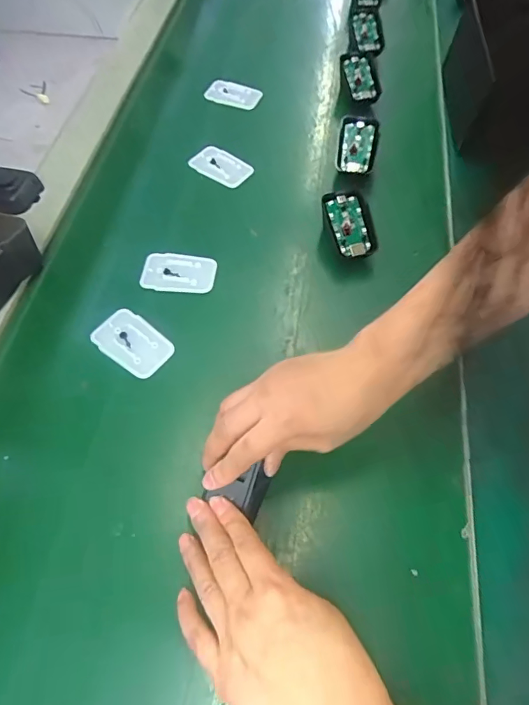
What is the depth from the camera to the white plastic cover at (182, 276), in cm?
43.7
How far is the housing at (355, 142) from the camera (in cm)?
50.7
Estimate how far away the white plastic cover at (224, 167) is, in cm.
52.0
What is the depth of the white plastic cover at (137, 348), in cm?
40.0
